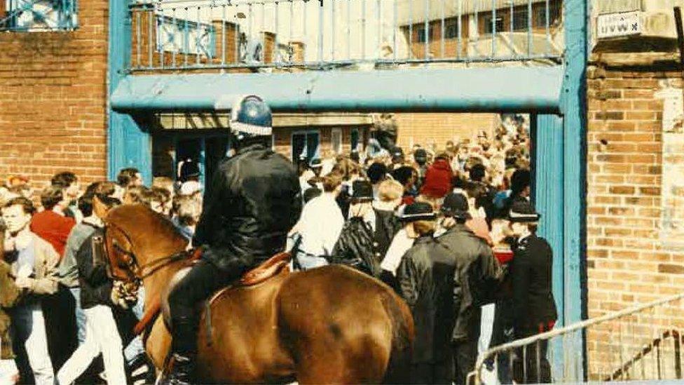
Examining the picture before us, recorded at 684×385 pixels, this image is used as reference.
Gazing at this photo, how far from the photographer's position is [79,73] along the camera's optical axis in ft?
38.8

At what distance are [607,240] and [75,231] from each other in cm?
480

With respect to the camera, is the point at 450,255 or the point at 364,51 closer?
the point at 450,255

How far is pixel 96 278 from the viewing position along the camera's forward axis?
8.08m

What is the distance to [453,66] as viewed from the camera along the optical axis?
35.1 feet

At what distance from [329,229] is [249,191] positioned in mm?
3613

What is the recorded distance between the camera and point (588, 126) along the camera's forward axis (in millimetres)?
8969

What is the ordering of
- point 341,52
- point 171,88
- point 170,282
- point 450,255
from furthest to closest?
point 341,52
point 171,88
point 450,255
point 170,282

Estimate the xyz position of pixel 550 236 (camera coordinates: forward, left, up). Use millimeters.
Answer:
(9297, -2006, -425)

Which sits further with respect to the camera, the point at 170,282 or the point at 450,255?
the point at 450,255

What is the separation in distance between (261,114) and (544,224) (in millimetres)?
4000

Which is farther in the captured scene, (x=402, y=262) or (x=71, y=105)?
(x=71, y=105)

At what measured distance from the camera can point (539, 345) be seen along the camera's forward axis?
7520 millimetres

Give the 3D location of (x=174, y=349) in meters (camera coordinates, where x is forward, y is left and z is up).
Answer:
(6.51, 1.13, -1.06)

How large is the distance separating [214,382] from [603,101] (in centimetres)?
455

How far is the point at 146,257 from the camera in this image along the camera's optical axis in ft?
23.4

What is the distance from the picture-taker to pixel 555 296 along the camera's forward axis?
928 cm

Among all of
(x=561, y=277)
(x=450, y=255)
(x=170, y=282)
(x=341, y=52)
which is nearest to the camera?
(x=170, y=282)

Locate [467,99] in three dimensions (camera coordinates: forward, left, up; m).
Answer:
(9.60, -1.25, 0.92)

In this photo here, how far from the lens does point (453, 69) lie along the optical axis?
9.94m

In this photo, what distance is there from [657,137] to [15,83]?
25.5 feet

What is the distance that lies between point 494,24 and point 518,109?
3.05 ft

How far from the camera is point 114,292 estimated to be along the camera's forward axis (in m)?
7.47
